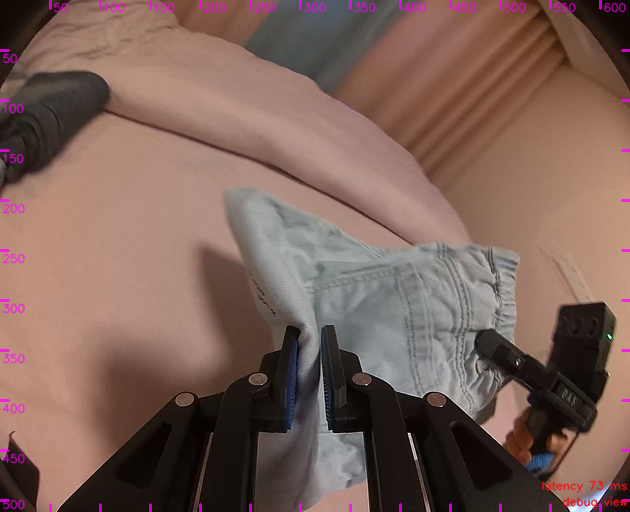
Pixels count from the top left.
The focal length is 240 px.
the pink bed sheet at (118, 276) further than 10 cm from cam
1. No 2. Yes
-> 2. Yes
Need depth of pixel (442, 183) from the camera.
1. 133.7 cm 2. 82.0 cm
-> 1. 133.7 cm
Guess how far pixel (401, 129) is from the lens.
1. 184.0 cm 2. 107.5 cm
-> 2. 107.5 cm
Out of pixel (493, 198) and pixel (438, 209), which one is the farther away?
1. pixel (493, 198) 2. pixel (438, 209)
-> 1. pixel (493, 198)
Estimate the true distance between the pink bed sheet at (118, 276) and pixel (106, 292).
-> 2.1 cm
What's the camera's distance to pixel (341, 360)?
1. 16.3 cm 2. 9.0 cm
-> 2. 9.0 cm
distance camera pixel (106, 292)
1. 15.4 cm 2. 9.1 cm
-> 1. 15.4 cm
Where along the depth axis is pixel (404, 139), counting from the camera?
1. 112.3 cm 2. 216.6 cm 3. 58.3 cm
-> 1. 112.3 cm
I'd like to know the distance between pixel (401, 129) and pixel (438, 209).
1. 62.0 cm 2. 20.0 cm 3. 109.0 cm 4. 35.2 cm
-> 1. 62.0 cm
